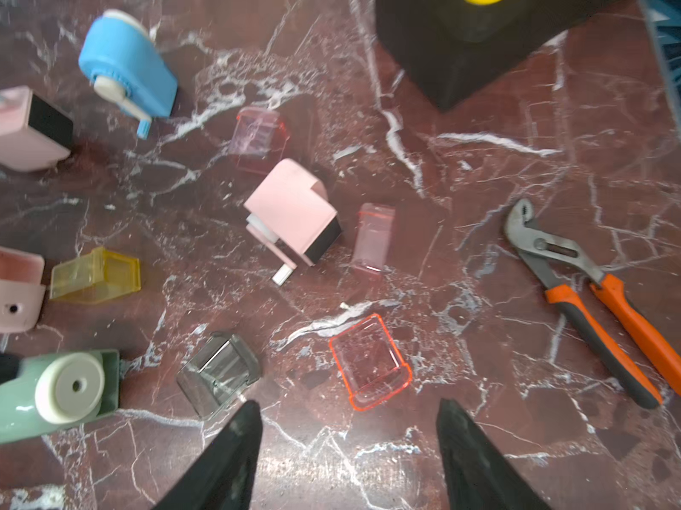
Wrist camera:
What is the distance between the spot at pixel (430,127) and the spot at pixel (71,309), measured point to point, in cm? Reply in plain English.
Taking depth into account, the spot at pixel (430,127) and the spot at pixel (71,309) are 44.3 centimetres apart.
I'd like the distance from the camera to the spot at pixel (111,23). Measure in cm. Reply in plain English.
The depth of the spot at pixel (111,23) is 30.6 centimetres.
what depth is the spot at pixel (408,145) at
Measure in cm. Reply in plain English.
From where the picture was taken, the spot at pixel (408,145) is about 32.6 centimetres away.
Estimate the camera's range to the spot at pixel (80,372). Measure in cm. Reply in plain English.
From the lens, the spot at pixel (80,372) is about 24.4 centimetres away.
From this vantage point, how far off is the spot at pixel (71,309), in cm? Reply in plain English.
The distance between the lens and the spot at pixel (71,309) is 32.2 centimetres.
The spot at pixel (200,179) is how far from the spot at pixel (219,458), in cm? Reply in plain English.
From the spot at pixel (219,458) to the spot at pixel (200,179) it is 33.3 centimetres.
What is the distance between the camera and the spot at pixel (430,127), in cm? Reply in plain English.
The spot at pixel (430,127) is at a depth of 32.9 centimetres.
